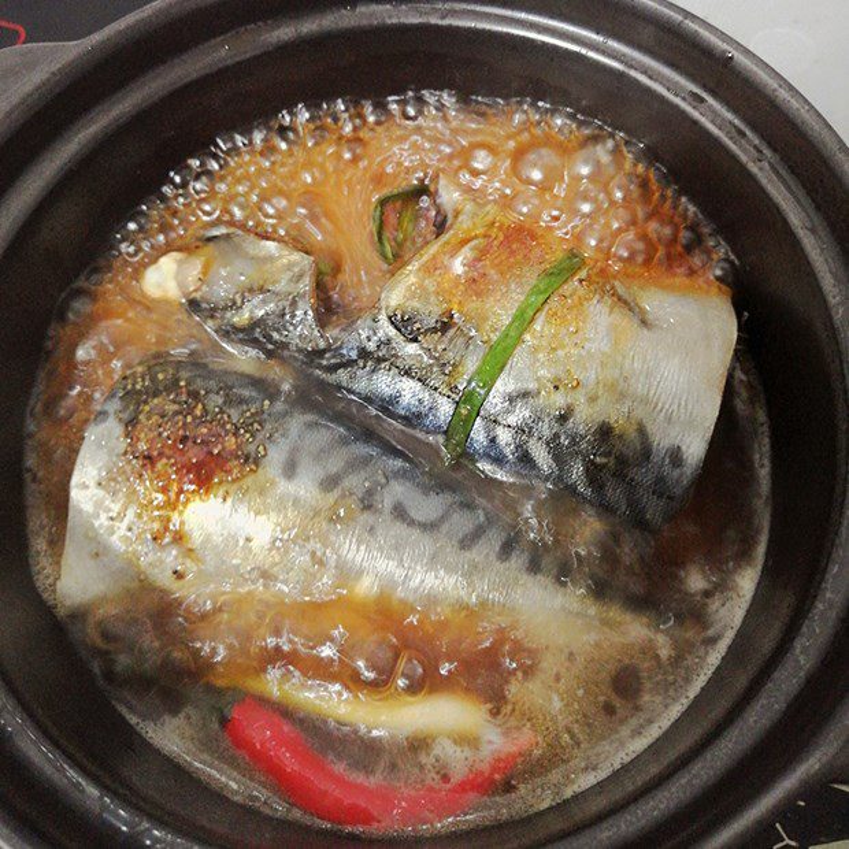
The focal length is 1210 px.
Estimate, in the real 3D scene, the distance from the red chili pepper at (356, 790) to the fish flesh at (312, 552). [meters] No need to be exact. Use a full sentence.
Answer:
The estimated distance from the fish flesh at (312, 552) to the red chili pepper at (356, 790) is 0.06 meters.
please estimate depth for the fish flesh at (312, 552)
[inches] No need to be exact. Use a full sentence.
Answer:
From where the picture was taken, the fish flesh at (312, 552) is about 11 inches away.
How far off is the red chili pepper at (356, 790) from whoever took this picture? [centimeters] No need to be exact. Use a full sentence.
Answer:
From the viewpoint of this photo, the red chili pepper at (356, 790) is 28 centimeters away.
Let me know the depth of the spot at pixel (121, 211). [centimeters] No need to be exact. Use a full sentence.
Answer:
The spot at pixel (121, 211) lies at roughly 32 centimeters from the camera.
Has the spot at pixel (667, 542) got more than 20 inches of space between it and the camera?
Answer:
no
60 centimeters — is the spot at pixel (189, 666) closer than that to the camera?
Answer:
yes
